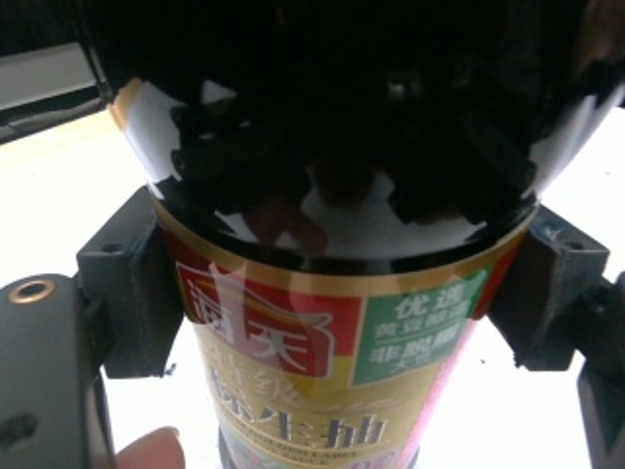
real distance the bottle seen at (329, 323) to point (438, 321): 2.0 centimetres.
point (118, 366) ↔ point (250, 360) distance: 2.8 centimetres.
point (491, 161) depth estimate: 5.4 centimetres.
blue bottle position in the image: Blue bottle not found.
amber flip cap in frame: No.
